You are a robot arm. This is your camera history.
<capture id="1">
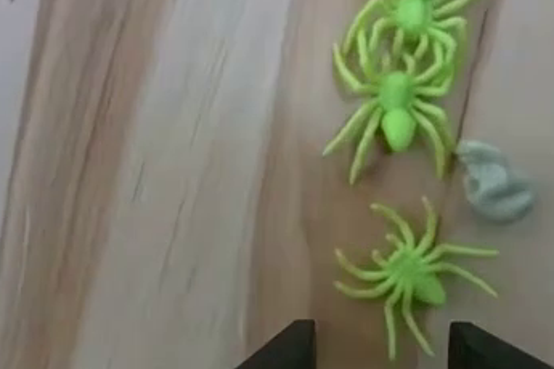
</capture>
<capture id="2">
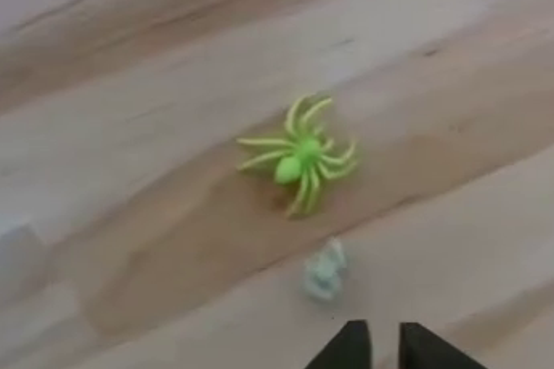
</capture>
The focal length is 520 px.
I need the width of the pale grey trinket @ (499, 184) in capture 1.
around 0.011 metres

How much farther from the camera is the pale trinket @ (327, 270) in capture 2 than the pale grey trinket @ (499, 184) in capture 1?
0.049 metres

